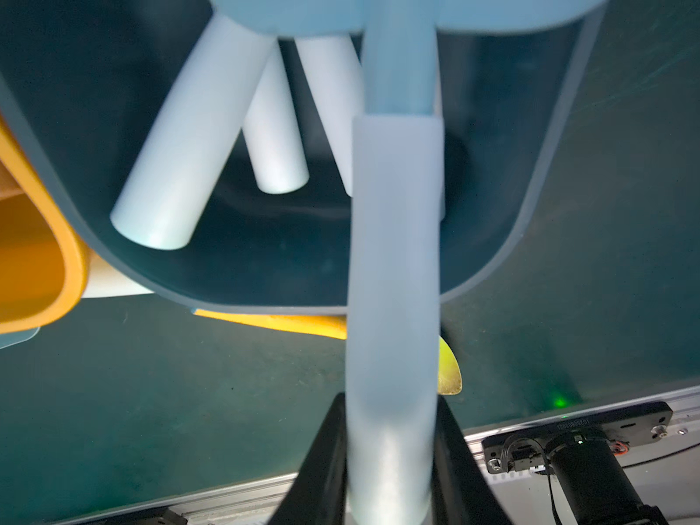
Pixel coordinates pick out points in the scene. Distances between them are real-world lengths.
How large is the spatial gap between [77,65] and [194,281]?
0.246ft

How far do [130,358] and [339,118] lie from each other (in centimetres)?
24.7

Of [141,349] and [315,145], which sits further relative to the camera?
[141,349]

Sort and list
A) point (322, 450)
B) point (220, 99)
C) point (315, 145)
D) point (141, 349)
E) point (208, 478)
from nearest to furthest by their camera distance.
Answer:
1. point (322, 450)
2. point (220, 99)
3. point (315, 145)
4. point (141, 349)
5. point (208, 478)

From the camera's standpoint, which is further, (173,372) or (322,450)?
(173,372)

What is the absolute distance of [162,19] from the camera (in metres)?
0.125

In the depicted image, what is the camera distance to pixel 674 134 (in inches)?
5.76

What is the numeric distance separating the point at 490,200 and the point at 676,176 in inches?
5.84

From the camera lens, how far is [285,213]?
6.52 inches

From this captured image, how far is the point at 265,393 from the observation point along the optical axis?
0.280 metres

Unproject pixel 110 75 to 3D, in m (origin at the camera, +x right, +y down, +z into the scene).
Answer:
(-0.085, -0.063, 0.111)

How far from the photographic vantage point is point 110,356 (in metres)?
0.253

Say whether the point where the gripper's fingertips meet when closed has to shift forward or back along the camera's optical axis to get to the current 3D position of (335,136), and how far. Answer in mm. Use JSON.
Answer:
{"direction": "forward", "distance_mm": 32}

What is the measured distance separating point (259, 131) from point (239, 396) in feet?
0.762

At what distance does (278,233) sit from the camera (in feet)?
0.510

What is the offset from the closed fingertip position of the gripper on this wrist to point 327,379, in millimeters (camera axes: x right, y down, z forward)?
(-33, 49, 174)

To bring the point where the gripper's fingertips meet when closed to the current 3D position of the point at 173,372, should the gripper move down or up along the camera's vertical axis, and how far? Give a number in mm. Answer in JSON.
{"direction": "down", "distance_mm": 38}

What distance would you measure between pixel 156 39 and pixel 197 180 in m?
0.066

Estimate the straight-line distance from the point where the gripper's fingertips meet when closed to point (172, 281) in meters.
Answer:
0.096

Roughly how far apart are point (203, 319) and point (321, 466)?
18.7 cm

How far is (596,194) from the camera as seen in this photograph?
0.167m

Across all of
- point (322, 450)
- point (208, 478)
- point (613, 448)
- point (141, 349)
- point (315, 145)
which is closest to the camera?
point (322, 450)

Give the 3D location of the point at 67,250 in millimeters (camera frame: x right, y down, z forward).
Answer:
(-102, -5, 118)

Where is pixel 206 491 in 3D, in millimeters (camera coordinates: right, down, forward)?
(-170, 258, 388)

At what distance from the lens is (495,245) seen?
0.374 ft

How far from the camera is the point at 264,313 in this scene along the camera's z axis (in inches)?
5.07

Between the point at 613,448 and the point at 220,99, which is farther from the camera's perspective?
the point at 613,448
